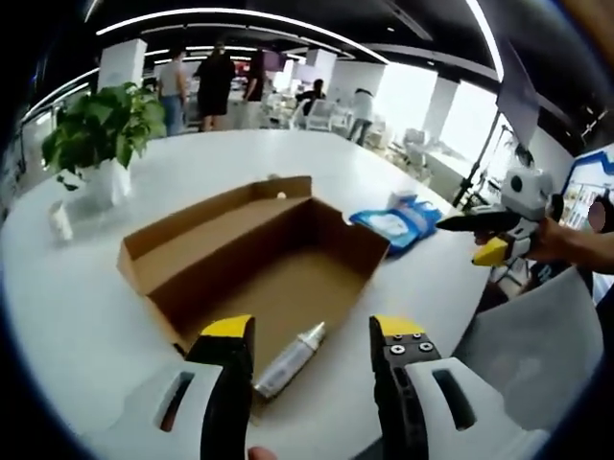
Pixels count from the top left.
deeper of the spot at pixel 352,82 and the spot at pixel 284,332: the spot at pixel 352,82
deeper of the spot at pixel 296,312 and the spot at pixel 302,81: the spot at pixel 302,81
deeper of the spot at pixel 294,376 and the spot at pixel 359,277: the spot at pixel 359,277
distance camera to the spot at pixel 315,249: 14.3 inches
